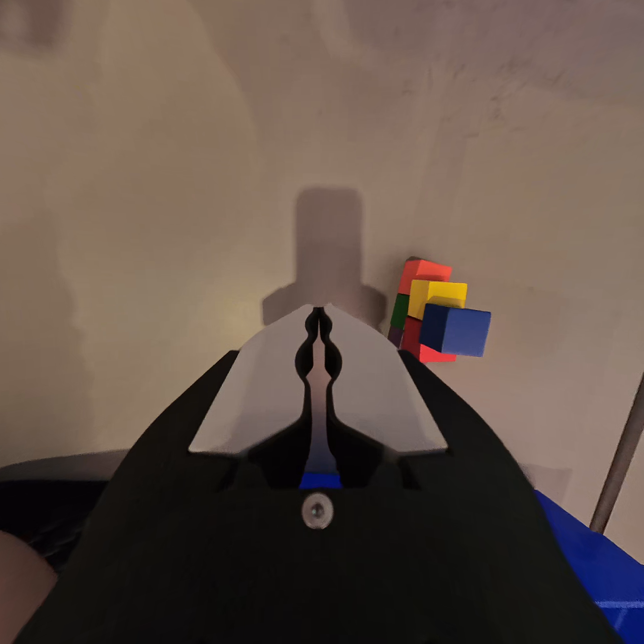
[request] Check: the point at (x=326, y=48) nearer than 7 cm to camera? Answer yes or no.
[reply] no
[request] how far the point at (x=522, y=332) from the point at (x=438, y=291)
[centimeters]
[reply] 12.7
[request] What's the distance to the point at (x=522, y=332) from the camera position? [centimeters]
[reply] 23.5
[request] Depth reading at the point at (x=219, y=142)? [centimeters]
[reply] 17.9
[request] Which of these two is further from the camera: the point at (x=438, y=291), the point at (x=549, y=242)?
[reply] point at (x=549, y=242)
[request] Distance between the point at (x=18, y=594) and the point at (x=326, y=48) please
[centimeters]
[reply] 39.7
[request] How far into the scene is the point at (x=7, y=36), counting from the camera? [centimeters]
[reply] 15.5
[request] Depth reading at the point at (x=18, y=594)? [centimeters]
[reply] 16.8
